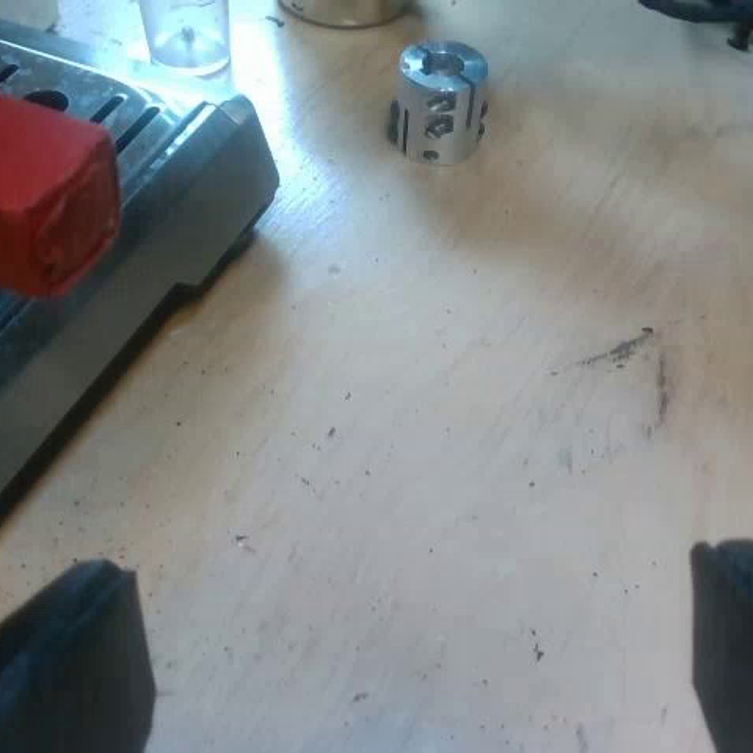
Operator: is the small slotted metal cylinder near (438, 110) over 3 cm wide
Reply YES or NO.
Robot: YES
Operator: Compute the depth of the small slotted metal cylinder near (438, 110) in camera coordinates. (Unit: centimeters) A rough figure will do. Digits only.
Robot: 42
